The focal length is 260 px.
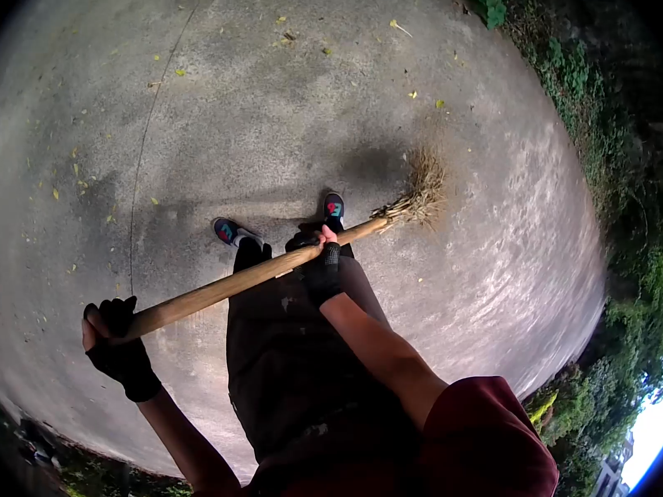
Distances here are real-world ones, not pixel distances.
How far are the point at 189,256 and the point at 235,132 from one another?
59.7 cm

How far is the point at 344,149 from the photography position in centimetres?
109.6

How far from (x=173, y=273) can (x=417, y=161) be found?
1.218m

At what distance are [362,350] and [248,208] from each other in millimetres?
857

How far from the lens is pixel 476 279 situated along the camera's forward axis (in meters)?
1.761

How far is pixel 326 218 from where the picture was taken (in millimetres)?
1131

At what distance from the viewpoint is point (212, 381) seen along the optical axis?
136.3cm

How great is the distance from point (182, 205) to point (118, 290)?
607 millimetres

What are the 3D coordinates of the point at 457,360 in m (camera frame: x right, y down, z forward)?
(1.270, 1.135, 2.173)

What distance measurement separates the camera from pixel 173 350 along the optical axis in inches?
46.92

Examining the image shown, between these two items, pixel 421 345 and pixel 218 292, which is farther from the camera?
pixel 421 345

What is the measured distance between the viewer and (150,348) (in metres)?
1.152

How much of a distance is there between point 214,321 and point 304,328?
980mm

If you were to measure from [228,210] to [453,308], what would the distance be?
5.644ft

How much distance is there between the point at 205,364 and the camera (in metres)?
1.310

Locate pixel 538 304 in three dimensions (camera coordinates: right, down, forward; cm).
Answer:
(279.8, 77.4, 253.9)

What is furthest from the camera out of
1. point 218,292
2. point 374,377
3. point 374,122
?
point 374,122

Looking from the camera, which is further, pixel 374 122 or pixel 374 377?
pixel 374 122

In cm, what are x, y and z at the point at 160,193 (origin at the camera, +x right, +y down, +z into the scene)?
(-74.3, -23.7, 91.2)

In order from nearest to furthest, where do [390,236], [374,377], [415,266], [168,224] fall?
[374,377] < [168,224] < [390,236] < [415,266]

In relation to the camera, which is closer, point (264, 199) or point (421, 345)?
point (264, 199)

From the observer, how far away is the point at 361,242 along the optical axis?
1.320m

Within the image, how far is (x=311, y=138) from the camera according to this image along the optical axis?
1.035 m
